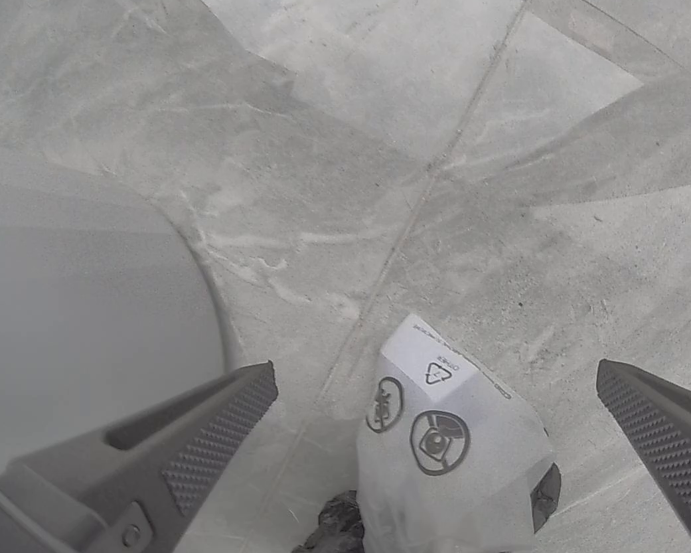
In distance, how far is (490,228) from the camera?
0.171m

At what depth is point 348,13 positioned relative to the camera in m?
0.163

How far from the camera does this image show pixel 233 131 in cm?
18.6

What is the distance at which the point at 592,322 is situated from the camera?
0.556 ft

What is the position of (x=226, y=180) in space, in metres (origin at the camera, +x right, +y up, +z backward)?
(-0.069, 0.051, -0.191)

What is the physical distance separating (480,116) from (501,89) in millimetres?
21

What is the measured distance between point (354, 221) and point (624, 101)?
177mm

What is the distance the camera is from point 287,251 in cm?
19.1

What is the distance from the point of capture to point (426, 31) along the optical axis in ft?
0.518

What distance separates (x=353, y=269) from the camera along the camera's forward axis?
0.613 feet

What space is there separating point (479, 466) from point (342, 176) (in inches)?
5.74

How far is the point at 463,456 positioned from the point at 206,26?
0.848 ft

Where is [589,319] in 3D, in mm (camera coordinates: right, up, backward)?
(136, -31, -170)

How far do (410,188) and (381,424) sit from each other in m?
0.114

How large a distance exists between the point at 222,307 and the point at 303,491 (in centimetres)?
12.4

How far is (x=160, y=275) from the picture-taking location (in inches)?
7.92

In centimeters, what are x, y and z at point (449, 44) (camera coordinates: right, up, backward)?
(5.3, 12.7, -15.7)

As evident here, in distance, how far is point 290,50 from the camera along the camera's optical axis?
17.3 cm
